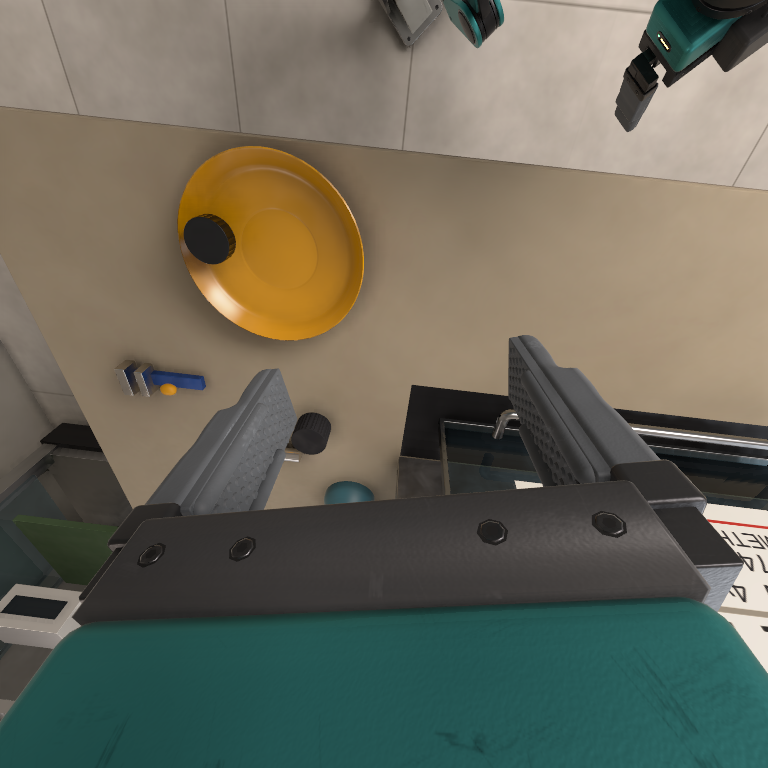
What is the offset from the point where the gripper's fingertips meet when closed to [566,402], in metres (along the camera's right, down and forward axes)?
(0.046, 0.006, -0.055)

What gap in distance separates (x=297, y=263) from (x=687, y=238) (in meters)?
0.542

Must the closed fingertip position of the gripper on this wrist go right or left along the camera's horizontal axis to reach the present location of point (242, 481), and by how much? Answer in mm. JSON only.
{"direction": "left", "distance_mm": 50}

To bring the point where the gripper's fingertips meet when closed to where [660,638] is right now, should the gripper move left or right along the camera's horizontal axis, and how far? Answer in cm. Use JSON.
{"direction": "right", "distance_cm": 2.8}

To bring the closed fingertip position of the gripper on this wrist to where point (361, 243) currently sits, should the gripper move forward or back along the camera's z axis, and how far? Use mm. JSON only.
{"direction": "forward", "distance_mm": 323}

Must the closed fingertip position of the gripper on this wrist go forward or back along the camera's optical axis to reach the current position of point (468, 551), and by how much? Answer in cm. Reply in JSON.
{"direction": "back", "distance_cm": 9.8}

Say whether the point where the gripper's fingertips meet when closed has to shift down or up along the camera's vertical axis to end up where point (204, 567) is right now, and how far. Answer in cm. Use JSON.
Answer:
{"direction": "down", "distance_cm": 3.2}

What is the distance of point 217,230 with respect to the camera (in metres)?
0.459

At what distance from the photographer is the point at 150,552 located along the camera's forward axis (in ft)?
0.214

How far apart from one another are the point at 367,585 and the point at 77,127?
26.47 inches

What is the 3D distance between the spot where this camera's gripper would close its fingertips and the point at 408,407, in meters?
0.532

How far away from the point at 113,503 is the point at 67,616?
2.121ft

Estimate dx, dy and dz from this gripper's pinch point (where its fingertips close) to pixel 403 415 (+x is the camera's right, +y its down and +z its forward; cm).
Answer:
(3.4, 6.2, 54.0)

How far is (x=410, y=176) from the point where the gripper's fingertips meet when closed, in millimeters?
411

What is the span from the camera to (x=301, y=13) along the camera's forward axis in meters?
0.929

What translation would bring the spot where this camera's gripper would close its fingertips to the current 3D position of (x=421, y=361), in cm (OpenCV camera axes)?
(6.1, -3.8, 46.8)

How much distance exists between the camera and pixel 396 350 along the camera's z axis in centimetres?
61.2

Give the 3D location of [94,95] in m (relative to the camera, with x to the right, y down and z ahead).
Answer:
(-0.865, -0.862, 1.063)

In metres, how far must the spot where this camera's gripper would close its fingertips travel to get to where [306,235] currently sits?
0.429

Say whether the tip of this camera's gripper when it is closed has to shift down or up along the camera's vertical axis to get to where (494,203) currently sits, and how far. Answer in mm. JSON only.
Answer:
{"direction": "up", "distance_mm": 239}
